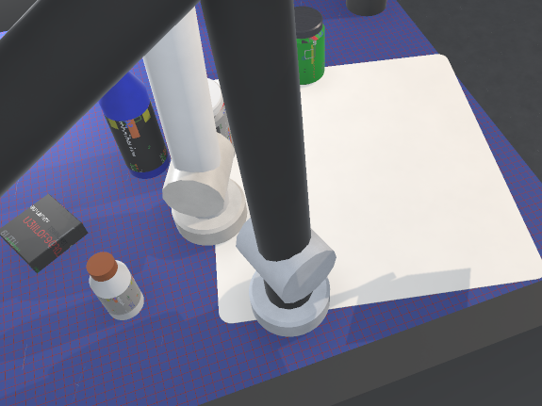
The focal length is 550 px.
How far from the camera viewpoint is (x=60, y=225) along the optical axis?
73.5cm

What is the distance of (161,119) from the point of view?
58.0cm

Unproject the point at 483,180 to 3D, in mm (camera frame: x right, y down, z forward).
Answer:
(299, -32, 758)

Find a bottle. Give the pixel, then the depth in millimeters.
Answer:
(114, 286), 620 millimeters

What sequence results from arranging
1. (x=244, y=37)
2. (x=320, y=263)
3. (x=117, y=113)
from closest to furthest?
(x=244, y=37)
(x=320, y=263)
(x=117, y=113)

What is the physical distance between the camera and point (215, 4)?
0.307m

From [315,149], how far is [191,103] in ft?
0.987

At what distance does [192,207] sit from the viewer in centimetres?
67.1

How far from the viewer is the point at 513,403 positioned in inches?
15.55

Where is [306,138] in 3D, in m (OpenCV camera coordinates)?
(0.054, -0.097, 0.827)

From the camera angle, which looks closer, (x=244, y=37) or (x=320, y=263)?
(x=244, y=37)

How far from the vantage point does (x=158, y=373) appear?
0.635 meters

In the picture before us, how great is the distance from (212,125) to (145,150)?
0.192 metres

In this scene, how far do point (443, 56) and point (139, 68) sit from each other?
1.711ft

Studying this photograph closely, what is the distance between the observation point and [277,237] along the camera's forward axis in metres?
0.504

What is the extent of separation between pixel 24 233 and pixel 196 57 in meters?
0.371

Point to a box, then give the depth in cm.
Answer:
[42, 233], 73.0 cm

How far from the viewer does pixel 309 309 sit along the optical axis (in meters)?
0.626
